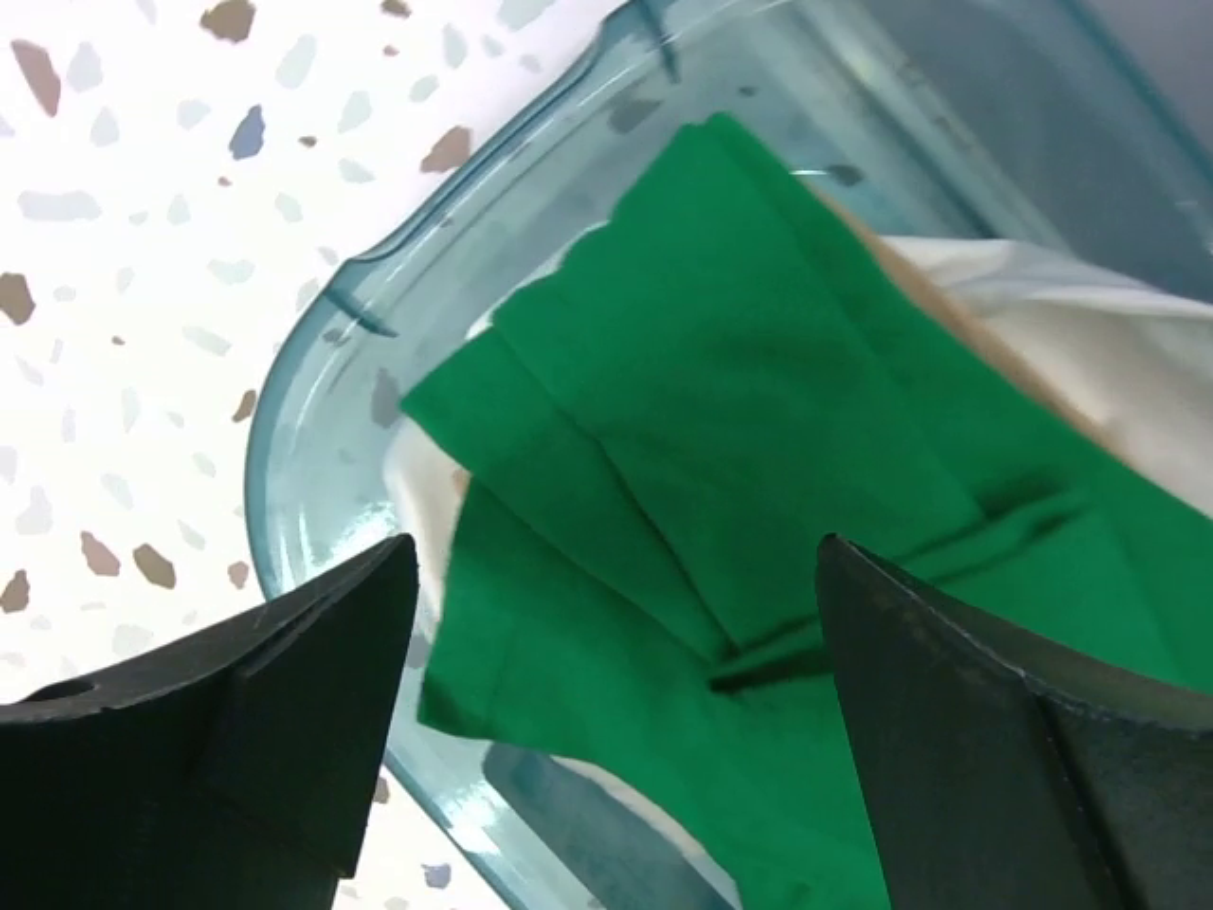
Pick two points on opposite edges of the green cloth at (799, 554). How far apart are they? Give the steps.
Actual size: about 14.7 cm
Opposite edges: (616, 772), (969, 353)
Size in pixels = sqrt((969 - 616)^2 + (772 - 353)^2) = 548 px
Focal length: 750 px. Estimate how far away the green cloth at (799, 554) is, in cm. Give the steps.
Distance from the camera = focal length * actual size / size in pixels = 750 * 14.7 / 548 = 20.1 cm
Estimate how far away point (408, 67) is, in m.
0.26
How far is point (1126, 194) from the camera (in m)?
0.18
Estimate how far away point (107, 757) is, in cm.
6.1
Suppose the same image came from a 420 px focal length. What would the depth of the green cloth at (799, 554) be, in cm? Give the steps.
Distance from the camera = focal length * actual size / size in pixels = 420 * 14.7 / 548 = 11.3 cm
